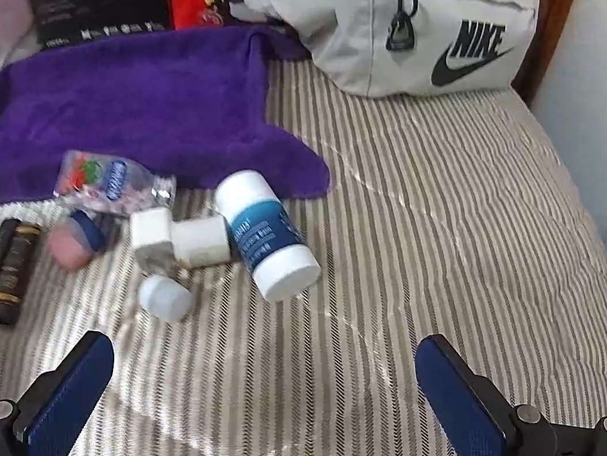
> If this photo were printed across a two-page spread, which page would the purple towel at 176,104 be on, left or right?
Left
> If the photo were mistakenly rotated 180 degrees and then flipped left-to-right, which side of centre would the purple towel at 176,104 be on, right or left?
Left
